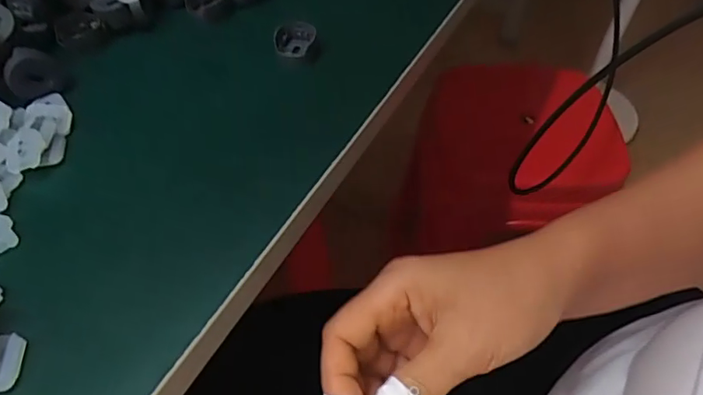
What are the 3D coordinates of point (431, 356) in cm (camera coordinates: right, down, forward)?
(3.6, 7.1, 23.4)

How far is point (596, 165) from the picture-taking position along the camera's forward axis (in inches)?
27.97

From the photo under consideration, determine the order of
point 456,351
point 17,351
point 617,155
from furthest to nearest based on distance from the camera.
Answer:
point 617,155 > point 456,351 > point 17,351

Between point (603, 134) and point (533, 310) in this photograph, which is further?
point (603, 134)

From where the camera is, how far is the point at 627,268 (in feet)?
0.915

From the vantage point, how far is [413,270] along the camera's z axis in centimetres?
25.1

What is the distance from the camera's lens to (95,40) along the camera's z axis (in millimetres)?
327

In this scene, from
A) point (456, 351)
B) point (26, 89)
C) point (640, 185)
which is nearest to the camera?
point (456, 351)

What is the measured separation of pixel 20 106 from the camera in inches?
11.11

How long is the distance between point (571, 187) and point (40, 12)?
63.4 centimetres

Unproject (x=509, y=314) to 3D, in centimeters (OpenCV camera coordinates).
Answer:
(7.2, 5.3, 23.8)

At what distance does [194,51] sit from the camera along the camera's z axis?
0.327 metres

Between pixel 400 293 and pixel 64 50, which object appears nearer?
pixel 400 293

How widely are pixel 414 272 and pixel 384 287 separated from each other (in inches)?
0.62

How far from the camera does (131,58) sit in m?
0.325

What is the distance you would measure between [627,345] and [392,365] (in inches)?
7.39

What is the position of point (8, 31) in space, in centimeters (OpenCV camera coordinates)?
(-18.5, -8.9, 28.2)

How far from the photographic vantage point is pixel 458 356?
0.230m

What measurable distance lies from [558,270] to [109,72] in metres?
0.276

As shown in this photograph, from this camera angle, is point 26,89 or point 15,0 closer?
point 26,89

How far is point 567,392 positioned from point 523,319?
157 millimetres

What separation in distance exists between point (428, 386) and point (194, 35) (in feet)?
0.832

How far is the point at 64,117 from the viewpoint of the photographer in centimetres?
27.6
